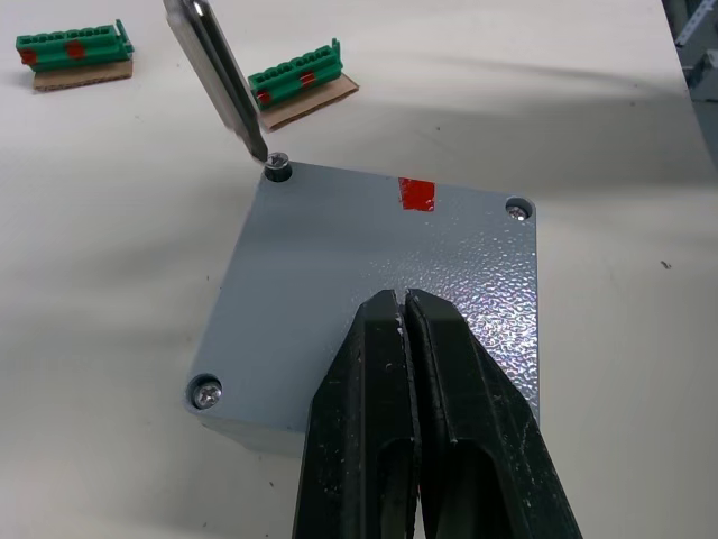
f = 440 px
- distance camera to pixel (509, 285): 10.4 centimeters
- distance camera to pixel (472, 312): 10.1 centimeters
- distance camera to pixel (386, 225): 11.0 centimeters
- distance camera to pixel (319, 117): 20.1 centimeters
- distance camera to pixel (163, 299): 14.8 centimeters
- distance camera to pixel (509, 101): 20.7 centimeters
- viewer distance to pixel (61, 456): 12.3 centimeters
- measured distance pixel (472, 312) to pixel (319, 117): 13.5 centimeters
